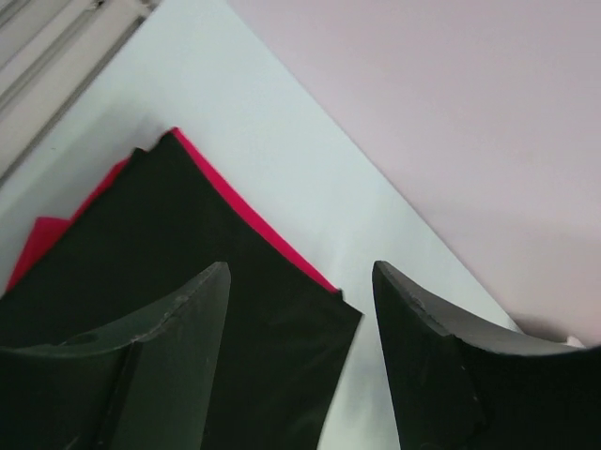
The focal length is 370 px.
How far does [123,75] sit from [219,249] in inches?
6.11

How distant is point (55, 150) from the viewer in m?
0.25

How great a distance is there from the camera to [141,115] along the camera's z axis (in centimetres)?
29.0

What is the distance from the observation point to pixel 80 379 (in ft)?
0.17

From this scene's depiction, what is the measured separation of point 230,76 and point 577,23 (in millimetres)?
285

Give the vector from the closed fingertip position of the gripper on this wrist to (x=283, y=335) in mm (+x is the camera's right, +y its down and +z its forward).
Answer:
(-16, 77, 175)

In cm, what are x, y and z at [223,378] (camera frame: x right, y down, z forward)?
(-6.2, 11.6, 28.1)

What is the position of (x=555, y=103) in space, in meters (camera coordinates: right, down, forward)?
(0.227, -0.113, 0.328)

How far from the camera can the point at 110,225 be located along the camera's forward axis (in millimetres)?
239

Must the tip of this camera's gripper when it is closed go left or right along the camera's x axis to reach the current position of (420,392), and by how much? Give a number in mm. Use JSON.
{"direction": "right", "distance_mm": 32}

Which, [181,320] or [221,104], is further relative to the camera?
[221,104]

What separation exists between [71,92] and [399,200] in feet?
1.36

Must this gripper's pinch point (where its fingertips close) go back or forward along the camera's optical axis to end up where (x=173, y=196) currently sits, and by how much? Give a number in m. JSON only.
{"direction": "forward", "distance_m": 0.121}

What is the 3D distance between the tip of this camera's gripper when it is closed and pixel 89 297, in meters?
0.15

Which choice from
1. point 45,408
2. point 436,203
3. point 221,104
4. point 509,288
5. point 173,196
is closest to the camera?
point 45,408

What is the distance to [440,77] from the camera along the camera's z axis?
13.68 inches

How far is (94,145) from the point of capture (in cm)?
26.4

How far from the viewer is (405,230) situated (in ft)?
1.75

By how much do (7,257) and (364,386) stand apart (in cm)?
37.6

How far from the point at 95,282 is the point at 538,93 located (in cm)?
38.8

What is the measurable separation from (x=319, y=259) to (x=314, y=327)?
8.7 centimetres

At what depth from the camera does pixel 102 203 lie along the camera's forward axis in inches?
9.30

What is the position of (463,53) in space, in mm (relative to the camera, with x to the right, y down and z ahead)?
(140, -153, 319)

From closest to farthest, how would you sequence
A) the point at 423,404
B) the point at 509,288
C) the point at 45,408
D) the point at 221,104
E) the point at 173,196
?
the point at 45,408
the point at 423,404
the point at 173,196
the point at 221,104
the point at 509,288

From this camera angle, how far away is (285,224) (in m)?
0.38

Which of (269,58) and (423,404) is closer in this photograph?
(423,404)

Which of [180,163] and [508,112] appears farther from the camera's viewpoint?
[508,112]
